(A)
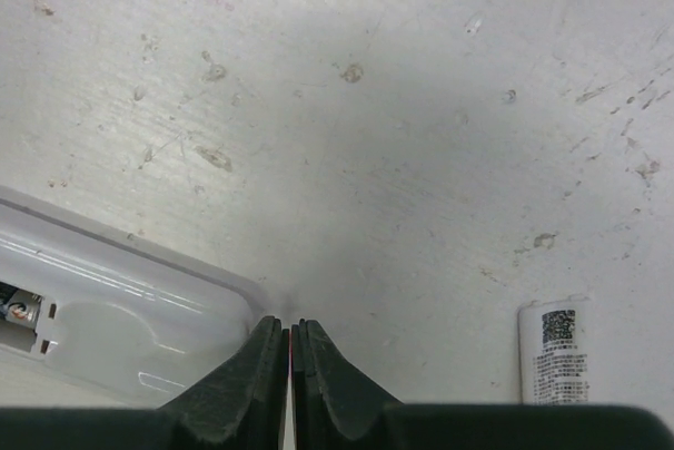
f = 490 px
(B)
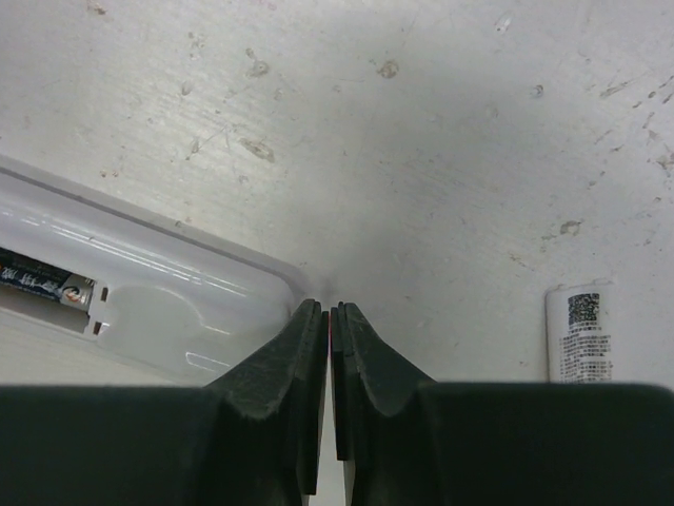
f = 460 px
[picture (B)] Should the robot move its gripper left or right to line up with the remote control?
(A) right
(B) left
B
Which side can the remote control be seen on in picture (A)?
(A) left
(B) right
A
